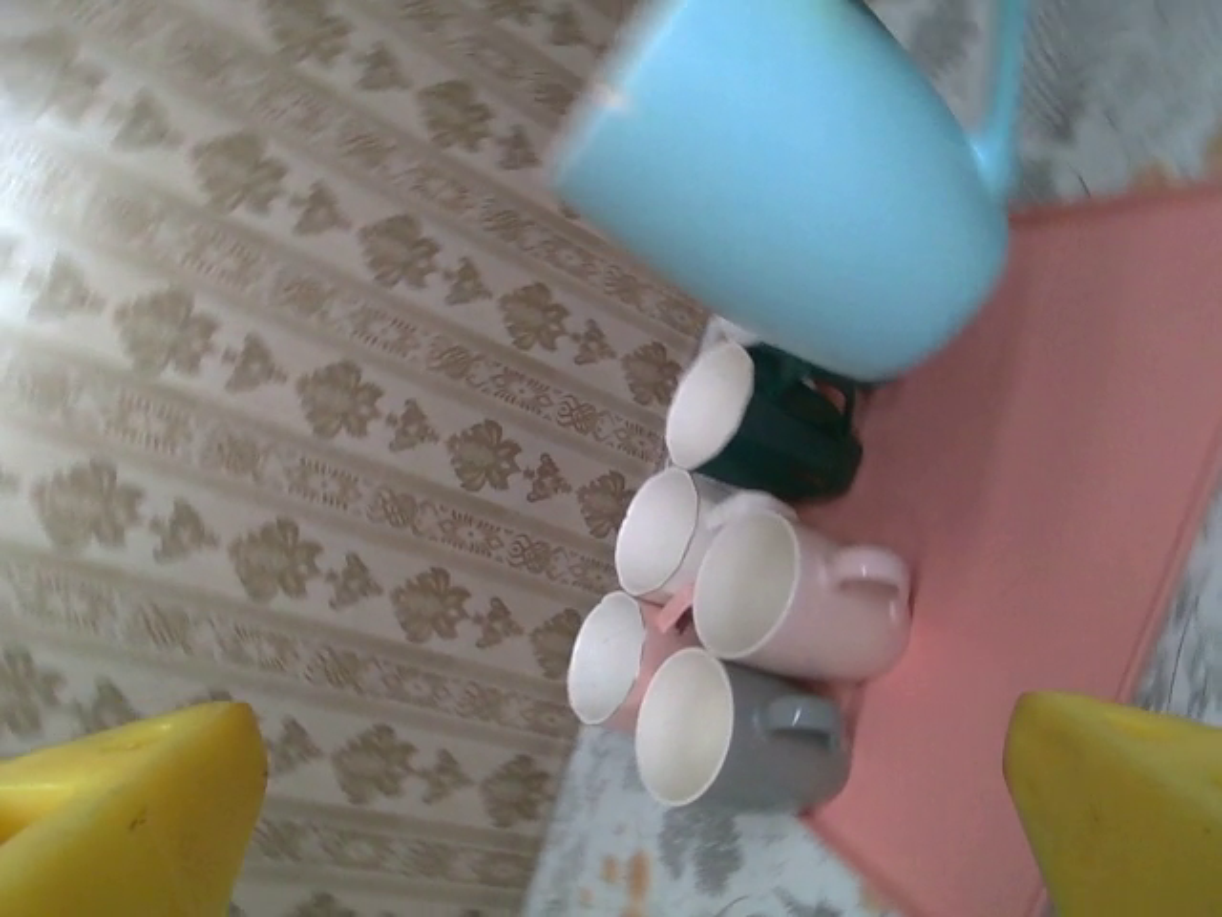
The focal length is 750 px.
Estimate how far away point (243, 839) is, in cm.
9.1
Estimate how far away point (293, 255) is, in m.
0.61
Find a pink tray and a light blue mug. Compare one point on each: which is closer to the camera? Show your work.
Pink tray: at (1041, 467), depth ≈ 38.0 cm
Light blue mug: at (760, 144), depth ≈ 15.7 cm
Compare the depths: 15.7 < 38.0
Answer: light blue mug
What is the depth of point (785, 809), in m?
0.40
